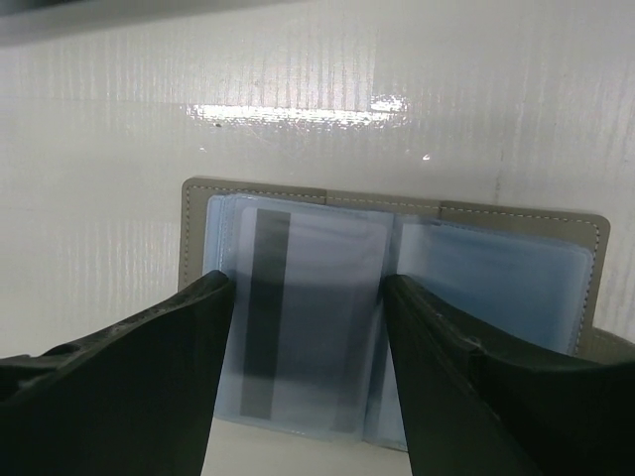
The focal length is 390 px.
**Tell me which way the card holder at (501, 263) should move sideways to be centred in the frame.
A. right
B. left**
B.

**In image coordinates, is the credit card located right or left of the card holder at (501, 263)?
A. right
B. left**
B.

